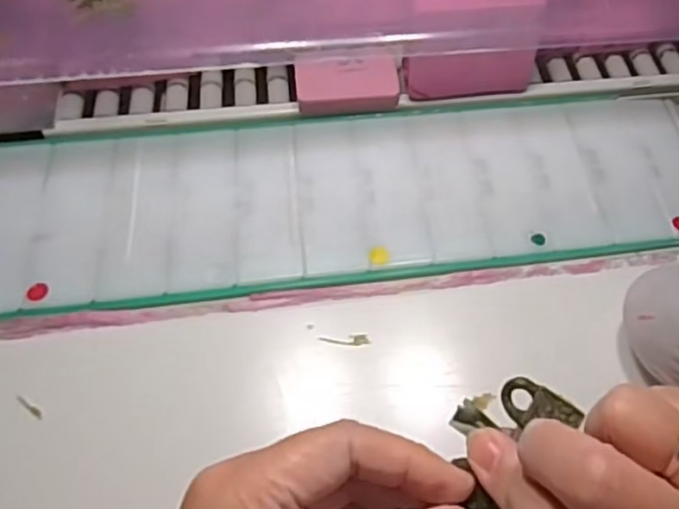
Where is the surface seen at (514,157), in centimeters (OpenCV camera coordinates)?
(11.7, -6.5, 43.4)

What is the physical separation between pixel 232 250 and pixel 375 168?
0.103m

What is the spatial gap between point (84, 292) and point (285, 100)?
7.12 inches

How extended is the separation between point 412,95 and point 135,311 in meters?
0.226

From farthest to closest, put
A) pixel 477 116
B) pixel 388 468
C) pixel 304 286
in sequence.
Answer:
pixel 477 116, pixel 304 286, pixel 388 468

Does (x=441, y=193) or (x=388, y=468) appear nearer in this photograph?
(x=388, y=468)

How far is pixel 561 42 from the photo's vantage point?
47.4 centimetres

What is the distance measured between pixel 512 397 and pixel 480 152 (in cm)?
22.3

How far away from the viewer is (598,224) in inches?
16.17

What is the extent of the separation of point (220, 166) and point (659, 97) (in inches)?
12.49

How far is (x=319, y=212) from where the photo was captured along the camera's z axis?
420mm

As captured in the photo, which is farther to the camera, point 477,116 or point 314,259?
point 477,116

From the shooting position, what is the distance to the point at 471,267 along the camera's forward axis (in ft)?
1.330

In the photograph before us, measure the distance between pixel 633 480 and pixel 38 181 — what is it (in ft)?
1.235

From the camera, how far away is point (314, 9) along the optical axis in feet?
1.537

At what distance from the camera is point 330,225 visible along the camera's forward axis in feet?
1.362

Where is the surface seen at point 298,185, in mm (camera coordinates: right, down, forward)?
(-25, -45, 429)

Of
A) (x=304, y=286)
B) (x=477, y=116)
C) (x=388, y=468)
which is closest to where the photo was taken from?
(x=388, y=468)

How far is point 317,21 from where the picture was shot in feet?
1.550

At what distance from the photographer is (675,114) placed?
0.458 metres

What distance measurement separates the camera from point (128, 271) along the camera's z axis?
404mm

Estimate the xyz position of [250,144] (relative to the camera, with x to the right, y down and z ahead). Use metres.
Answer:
(-0.057, -0.074, 0.445)

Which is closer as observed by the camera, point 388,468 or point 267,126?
point 388,468
